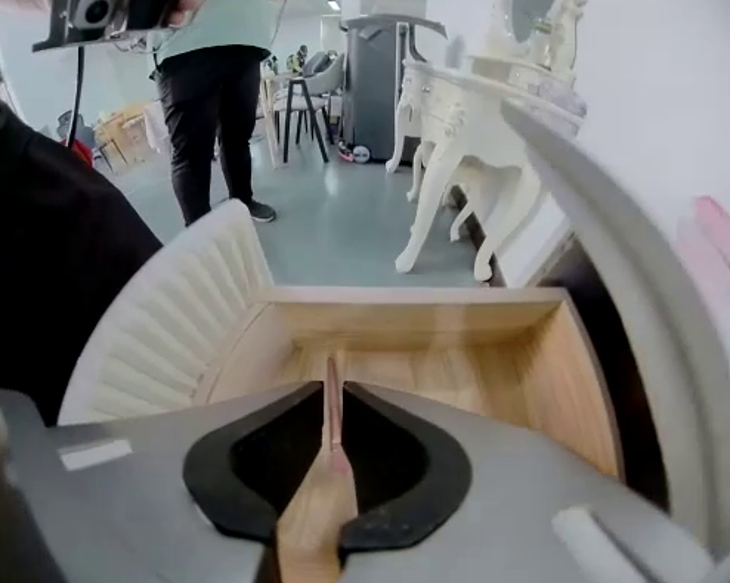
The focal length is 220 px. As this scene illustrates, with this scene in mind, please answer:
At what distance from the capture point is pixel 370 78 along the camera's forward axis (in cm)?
111.7

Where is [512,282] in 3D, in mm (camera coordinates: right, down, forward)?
(617, -32, 860)

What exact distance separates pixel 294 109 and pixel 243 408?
1982 mm

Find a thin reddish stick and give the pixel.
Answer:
(331, 371)

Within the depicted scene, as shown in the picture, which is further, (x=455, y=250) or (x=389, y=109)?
(x=389, y=109)

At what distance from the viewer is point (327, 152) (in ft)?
5.622

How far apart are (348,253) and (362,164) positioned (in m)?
0.986

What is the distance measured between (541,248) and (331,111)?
2122 mm

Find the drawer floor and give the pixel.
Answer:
(516, 380)

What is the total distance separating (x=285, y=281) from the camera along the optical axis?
937mm

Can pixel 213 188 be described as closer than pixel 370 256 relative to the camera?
No

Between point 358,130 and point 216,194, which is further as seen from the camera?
point 358,130

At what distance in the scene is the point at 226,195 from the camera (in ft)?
4.111

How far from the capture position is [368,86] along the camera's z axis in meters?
1.161

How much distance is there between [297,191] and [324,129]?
1086mm

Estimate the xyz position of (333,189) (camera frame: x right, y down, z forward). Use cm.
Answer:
(-20.1, -67.4, 137.0)

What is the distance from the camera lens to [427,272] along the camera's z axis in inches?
40.44

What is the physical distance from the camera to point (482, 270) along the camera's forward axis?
3.180 feet

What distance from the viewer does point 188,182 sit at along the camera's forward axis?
0.681 m
